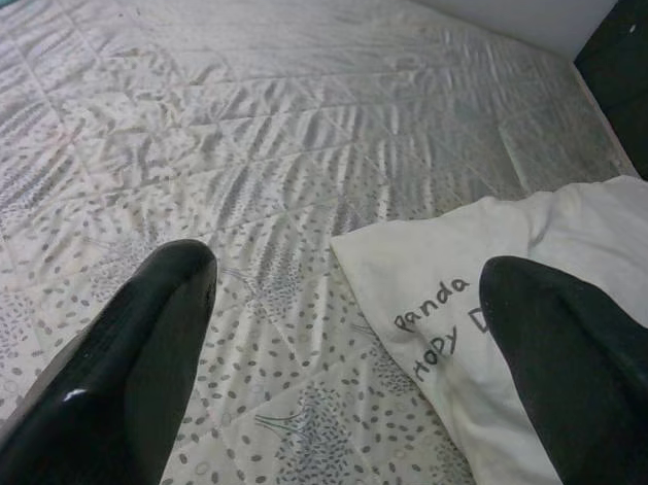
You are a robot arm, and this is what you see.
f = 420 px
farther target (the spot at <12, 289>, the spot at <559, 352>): The spot at <12, 289>.
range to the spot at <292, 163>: 606 mm.
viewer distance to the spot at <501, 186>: 736 mm.
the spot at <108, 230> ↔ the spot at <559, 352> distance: 471 mm.
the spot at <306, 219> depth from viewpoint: 545 mm.
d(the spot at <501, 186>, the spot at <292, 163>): 382 mm.
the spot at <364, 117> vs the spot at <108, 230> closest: The spot at <108, 230>.
